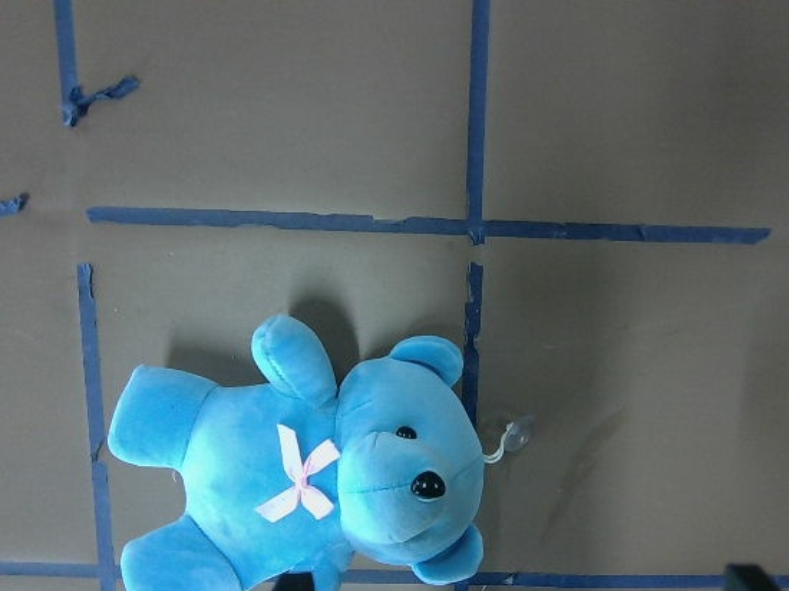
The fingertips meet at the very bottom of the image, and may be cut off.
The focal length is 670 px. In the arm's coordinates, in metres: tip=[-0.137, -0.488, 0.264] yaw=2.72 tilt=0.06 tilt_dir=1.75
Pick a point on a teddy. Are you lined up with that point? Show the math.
Teddy: at (309, 479)
Going straight down, the gripper lands at: (470, 367)
Gap right in the image ≈ -0.096 m
Gap up in the image ≈ -0.053 m
Image right, in the arm's axes = (cos(yaw), sin(yaw)) = (cos(2.72), sin(2.72)) = (-0.912, 0.409)
Image up, in the arm's axes = (-sin(yaw), cos(yaw)) = (-0.409, -0.912)
Move = gap right × image right + gap up × image up = -0.096 × (-0.912, 0.409) + (-0.053) × (-0.409, -0.912) = (0.109, 0.009) m
New position = tip + move = (-0.137, -0.488) + (0.109, 0.009) = (-0.028, -0.479) m
Distance to move = √(0.109² + 0.009²) = 0.109 m
Lined up (within 0.02 m)? 0.109 ≥ 0.02, so no
